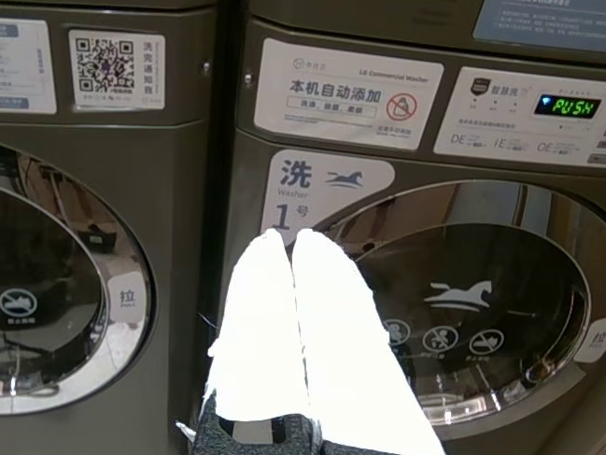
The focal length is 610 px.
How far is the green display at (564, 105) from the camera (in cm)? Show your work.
Physical size ≈ 7.2 cm
Endpoints: (536, 103), (597, 109)
Size in the image = sqrt((597 - 536)^2 + (109 - 103)^2) = 61 px
Depth = focal length * physical size / size in the image = 610 * 7.2 / 61 = 72.0 cm
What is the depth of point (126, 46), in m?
0.652
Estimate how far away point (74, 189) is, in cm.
77.6
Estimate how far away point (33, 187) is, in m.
0.771
